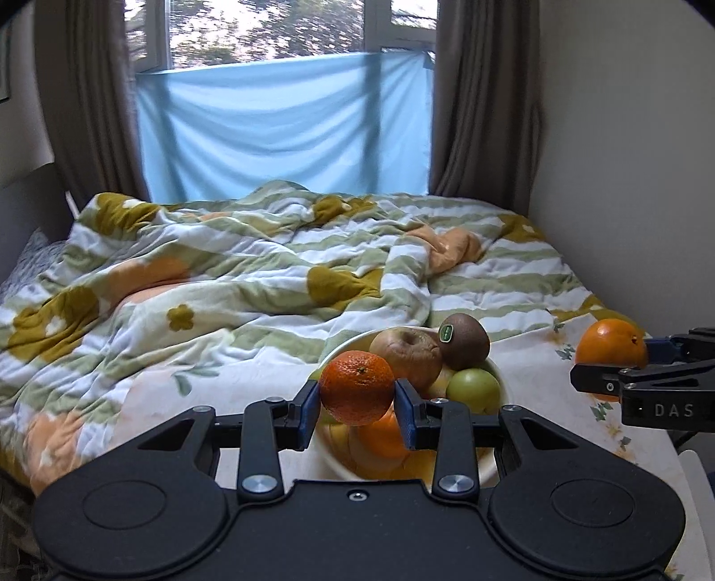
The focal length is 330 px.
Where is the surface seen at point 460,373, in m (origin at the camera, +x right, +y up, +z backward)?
(0.093, -0.056, -0.292)

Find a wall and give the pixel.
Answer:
(626, 134)

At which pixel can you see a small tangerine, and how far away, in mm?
(356,386), 133 mm

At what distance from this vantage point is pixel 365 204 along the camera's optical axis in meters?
1.105

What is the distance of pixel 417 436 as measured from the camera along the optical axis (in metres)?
0.102

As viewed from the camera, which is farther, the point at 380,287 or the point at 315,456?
the point at 380,287

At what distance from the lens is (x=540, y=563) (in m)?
0.036

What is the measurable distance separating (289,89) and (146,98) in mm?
646

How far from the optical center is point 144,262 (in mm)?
723

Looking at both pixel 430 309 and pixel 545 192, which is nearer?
pixel 430 309

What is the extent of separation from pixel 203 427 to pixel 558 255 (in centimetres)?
103.5

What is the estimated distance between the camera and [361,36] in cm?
102.0

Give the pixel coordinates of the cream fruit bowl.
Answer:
[340,460]

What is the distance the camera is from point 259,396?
33.2 cm

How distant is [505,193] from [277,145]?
100.5 cm

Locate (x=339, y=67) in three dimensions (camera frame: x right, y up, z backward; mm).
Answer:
(-73, 987, -1081)

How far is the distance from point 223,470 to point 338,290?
0.498 meters

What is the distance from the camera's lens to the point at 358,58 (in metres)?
1.059

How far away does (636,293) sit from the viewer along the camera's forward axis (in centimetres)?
70.7

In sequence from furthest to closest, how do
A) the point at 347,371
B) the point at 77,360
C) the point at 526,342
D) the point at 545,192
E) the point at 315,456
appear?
the point at 545,192
the point at 77,360
the point at 526,342
the point at 315,456
the point at 347,371
